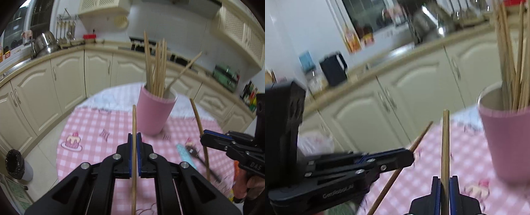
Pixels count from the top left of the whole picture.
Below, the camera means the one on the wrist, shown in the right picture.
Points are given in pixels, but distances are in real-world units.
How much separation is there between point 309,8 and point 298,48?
355mm

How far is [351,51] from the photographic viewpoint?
5.298ft

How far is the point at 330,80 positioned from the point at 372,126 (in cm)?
47.9

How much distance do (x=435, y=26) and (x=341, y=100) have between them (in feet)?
2.562

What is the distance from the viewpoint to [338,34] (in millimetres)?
1537

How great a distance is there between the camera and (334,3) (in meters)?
1.517

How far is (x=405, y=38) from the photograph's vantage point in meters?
1.611

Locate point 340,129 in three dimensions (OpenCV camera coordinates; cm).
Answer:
(-37.8, 13.1, 121.3)

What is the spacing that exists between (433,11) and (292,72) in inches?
47.16

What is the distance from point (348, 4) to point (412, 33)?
696mm

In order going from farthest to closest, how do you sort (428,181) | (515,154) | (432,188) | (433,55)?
1. (433,55)
2. (428,181)
3. (515,154)
4. (432,188)

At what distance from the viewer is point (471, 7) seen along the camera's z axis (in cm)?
148.9

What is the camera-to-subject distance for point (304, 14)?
142.0 centimetres

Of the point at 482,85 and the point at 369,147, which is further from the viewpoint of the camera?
the point at 369,147

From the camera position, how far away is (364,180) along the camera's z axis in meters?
0.142

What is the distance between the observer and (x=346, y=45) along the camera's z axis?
5.212ft

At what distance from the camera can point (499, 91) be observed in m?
0.219

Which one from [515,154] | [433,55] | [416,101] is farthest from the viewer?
[416,101]

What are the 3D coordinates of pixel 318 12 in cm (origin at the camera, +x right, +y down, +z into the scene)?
(-73.3, -83.1, 144.2)

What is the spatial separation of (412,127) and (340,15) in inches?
47.74

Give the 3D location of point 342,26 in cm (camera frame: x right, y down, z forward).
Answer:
(-52.9, -72.9, 158.8)

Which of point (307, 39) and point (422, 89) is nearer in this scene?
point (422, 89)
